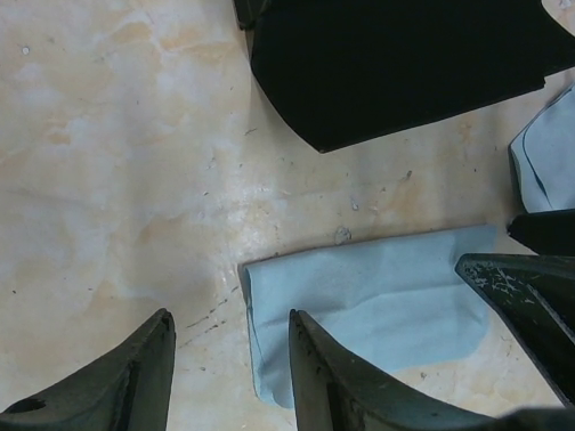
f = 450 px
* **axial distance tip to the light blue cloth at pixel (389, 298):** 0.043 m
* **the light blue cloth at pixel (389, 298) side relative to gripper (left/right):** Right
